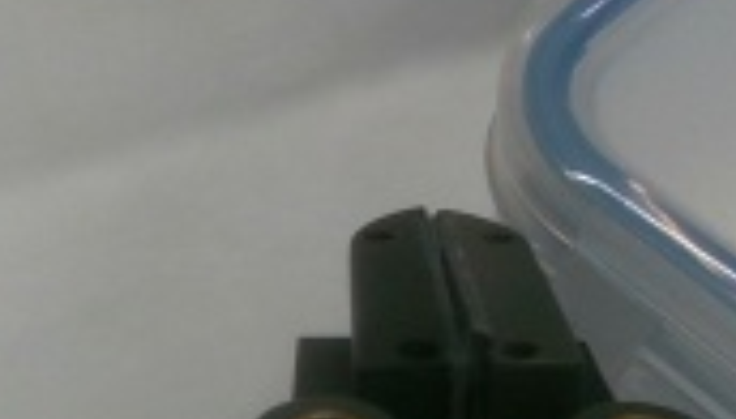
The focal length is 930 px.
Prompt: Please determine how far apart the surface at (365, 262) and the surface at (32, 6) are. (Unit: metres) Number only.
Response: 0.114

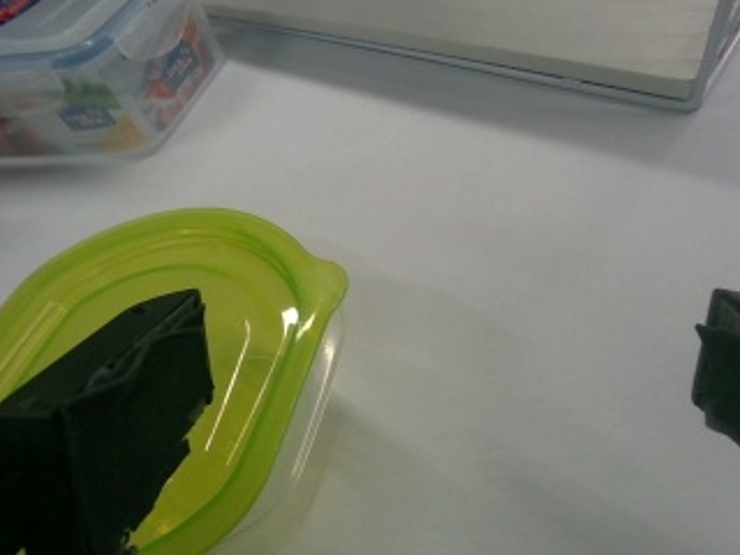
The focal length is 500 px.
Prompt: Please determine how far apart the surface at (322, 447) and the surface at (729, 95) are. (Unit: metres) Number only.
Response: 0.234

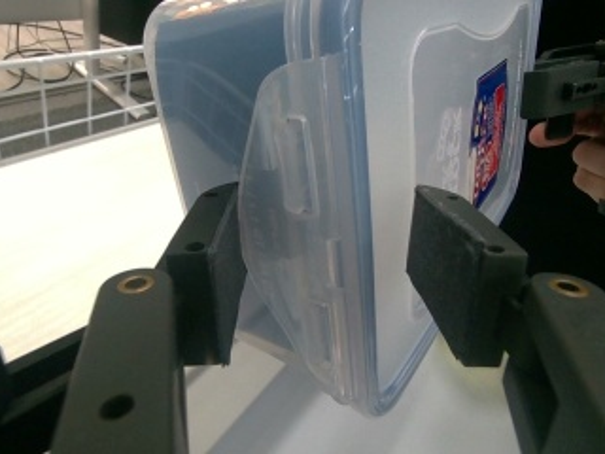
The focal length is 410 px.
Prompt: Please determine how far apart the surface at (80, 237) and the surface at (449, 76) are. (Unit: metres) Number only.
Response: 0.405

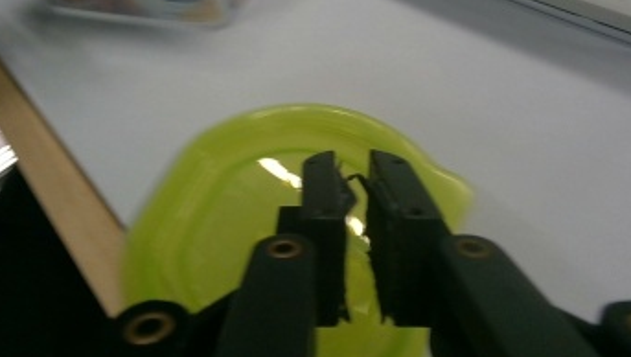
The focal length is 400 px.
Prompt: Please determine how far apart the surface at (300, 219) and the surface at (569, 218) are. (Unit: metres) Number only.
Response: 0.156

